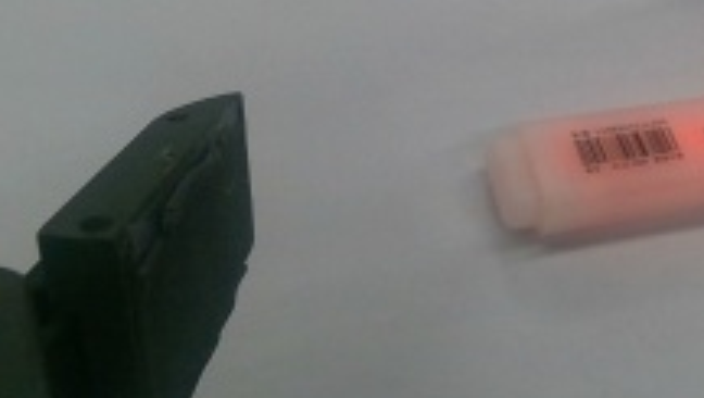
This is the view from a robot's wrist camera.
[request] What is the depth value of the spot at x=24, y=236? Reply in plain English.
[reply] Depth: 15.8cm.
[request] When you look at this picture and think about how far things are from the camera, which would you say is nearer, the spot at x=340, y=288 or the spot at x=83, y=308? Reply in plain English.
[reply] The nearer one is the spot at x=83, y=308.
[request] Looking at this photo, what's the depth of the spot at x=11, y=44? Reply in plain English.
[reply] The camera is 18.5cm from the spot at x=11, y=44.
